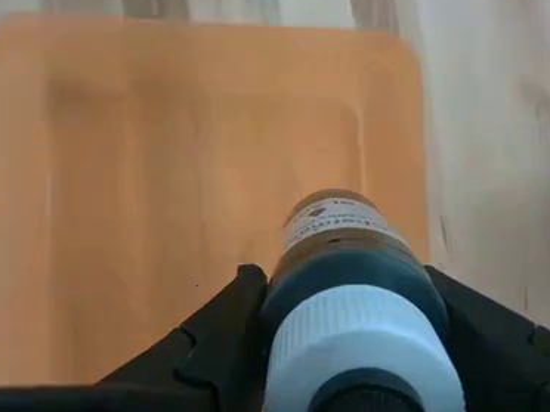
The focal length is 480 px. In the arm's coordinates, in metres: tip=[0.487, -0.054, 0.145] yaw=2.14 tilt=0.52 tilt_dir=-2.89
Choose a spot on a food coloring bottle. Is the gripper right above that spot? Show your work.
Food coloring bottle: at (340, 251)
Spot straight below the gripper: (340, 282)
Offset right in the image ≈ -0.007 m
Offset up in the image ≈ 0.007 m
Image right, in the arm's axes = (cos(yaw), sin(yaw)) = (cos(2.14), sin(2.14)) = (-0.539, 0.842)
Image up, in the arm's axes = (-sin(yaw), cos(yaw)) = (-0.842, -0.539)
Move = offset right × image right + offset up × image up = -0.007 × (-0.539, 0.842) + 0.007 × (-0.842, -0.539) = (-0.002, -0.010) m
Target = tip + move = (0.487, -0.054) + (-0.002, -0.010) = (0.485, -0.064) m
Distance to move = √((-0.002)² + (-0.010)²) = 0.010 m
Lined up (within 0.02 m)? 0.010 < 0.02, so yes
